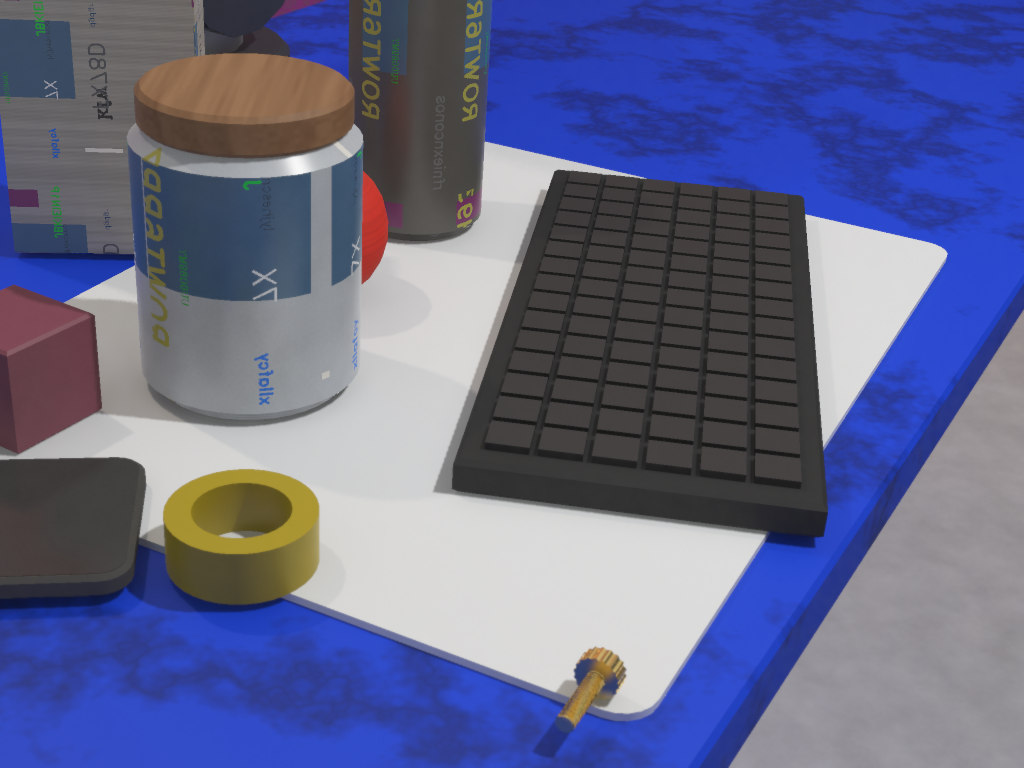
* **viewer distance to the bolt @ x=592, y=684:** 430 mm
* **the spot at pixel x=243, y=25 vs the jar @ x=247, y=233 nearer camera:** the jar @ x=247, y=233
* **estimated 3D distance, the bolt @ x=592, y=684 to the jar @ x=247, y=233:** 204 mm
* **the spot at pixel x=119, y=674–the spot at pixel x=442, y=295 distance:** 279 mm
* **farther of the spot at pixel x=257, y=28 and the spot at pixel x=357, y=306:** the spot at pixel x=257, y=28
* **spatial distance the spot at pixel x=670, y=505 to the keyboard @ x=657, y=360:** 95 mm
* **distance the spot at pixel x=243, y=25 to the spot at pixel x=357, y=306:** 336 mm
